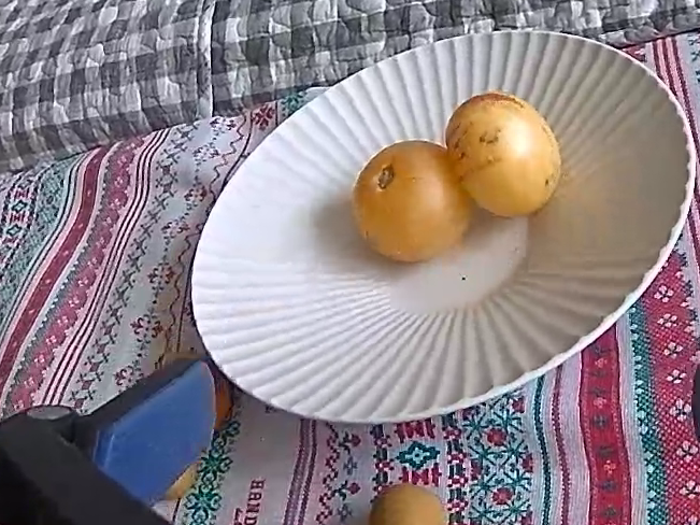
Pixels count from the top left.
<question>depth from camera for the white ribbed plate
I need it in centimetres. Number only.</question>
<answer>31.0</answer>
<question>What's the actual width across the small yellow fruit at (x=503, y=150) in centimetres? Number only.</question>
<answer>4.0</answer>
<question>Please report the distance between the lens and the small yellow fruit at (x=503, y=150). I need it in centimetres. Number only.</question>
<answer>30.7</answer>
